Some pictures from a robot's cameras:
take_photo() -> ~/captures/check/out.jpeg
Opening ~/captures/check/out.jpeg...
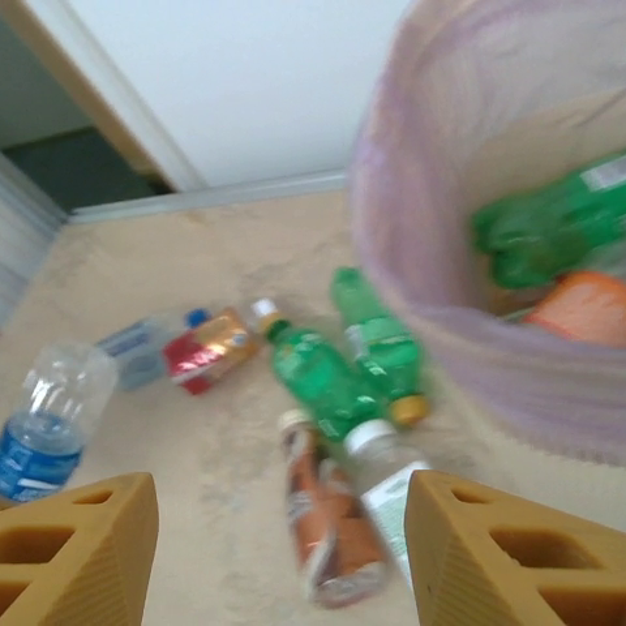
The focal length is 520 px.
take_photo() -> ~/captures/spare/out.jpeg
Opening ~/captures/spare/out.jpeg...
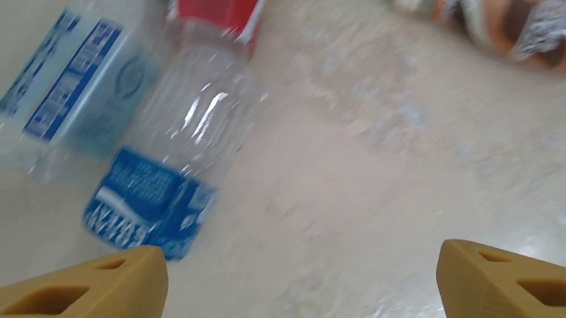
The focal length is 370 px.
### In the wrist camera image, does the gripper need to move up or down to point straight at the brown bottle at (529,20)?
Shift up, then it points at the brown bottle at (529,20).

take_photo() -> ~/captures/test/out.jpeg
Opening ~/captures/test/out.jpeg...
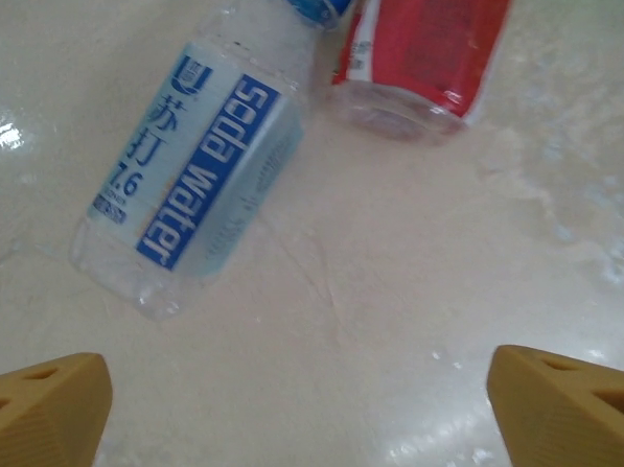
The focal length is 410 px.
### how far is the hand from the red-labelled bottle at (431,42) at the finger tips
Something like 117 millimetres.

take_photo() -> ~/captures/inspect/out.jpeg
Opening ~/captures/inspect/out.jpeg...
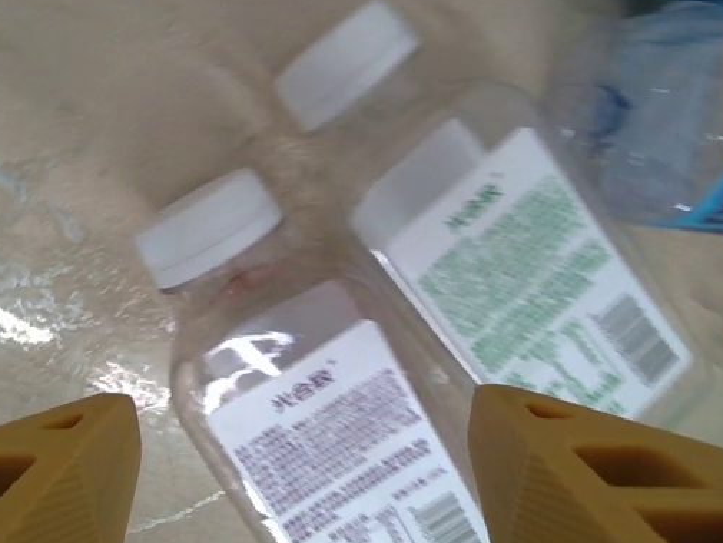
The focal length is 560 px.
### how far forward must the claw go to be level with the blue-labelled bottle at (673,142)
That'd be 80 millimetres.

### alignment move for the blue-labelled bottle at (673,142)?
The offset is 105 millimetres to the right and 21 millimetres up.

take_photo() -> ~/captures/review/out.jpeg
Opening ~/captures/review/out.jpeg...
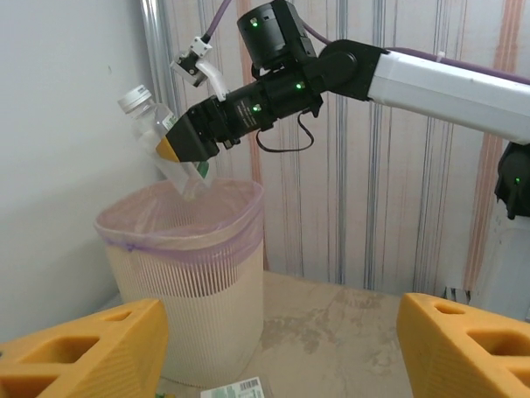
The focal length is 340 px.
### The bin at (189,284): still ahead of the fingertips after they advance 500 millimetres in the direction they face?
No

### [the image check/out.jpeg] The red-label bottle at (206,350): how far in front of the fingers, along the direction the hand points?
389 millimetres along the approach axis.

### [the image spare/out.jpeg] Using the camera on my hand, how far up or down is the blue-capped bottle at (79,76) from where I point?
7 millimetres up in the tool frame.

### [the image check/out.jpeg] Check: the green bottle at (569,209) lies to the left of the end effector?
No

